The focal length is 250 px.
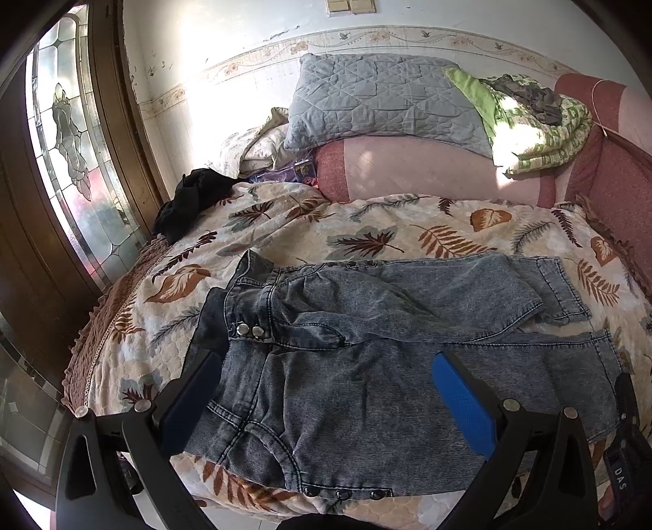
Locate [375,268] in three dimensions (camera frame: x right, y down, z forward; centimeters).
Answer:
(8.5, -2.0, 41.4)

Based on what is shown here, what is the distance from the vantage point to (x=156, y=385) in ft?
0.950

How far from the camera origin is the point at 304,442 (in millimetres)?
203

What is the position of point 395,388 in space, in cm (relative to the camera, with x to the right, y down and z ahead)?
(7.6, 11.7, 24.6)

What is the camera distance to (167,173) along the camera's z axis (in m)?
1.026

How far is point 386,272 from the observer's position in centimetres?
40.9

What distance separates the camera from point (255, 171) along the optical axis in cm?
72.8

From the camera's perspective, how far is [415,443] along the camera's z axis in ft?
0.653

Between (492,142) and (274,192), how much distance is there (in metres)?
0.644

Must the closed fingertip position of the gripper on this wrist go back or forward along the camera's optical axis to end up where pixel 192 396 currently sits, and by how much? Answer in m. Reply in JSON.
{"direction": "back", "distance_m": 0.050}

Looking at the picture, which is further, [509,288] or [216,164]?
[216,164]

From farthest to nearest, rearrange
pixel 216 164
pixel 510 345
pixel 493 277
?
pixel 216 164
pixel 493 277
pixel 510 345

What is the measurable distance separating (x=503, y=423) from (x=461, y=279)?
1.132ft

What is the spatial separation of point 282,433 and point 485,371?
0.798 ft

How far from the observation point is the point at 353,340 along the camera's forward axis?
0.995 ft

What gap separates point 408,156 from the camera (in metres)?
0.610

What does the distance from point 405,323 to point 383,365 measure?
5.6cm

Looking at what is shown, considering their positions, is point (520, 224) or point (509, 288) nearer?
point (509, 288)

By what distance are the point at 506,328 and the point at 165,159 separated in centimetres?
146.5

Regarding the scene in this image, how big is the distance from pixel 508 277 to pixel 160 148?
1.450 m

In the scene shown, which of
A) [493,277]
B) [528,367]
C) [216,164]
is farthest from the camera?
[216,164]

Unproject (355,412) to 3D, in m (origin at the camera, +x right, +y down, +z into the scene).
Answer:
(0.031, 0.133, 0.227)

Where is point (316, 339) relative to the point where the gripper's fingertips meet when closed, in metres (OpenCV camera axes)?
(-0.011, 0.038, 0.177)

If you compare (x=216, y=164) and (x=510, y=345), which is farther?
(x=216, y=164)

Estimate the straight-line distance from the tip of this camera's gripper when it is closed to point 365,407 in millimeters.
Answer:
144

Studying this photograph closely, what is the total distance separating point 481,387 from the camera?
0.076m

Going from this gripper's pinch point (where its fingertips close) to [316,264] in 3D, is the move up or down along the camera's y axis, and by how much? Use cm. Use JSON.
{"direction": "up", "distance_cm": 6.5}
